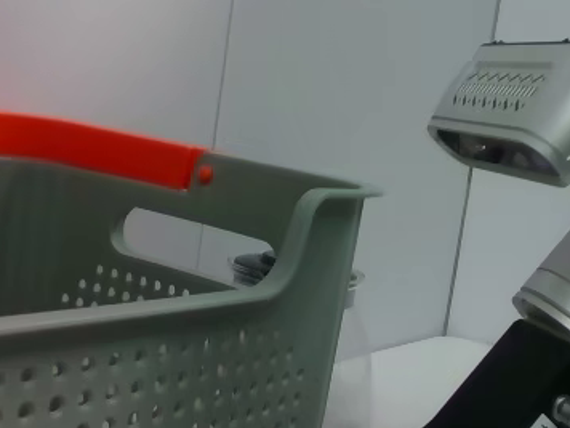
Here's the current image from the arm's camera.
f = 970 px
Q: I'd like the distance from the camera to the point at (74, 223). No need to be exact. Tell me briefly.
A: Roughly 21 in.
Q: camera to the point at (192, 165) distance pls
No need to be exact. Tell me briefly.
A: I'd estimate 20 in.
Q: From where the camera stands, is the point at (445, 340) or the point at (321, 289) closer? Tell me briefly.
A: Should be the point at (321, 289).
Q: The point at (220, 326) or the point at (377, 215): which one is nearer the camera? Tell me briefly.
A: the point at (220, 326)
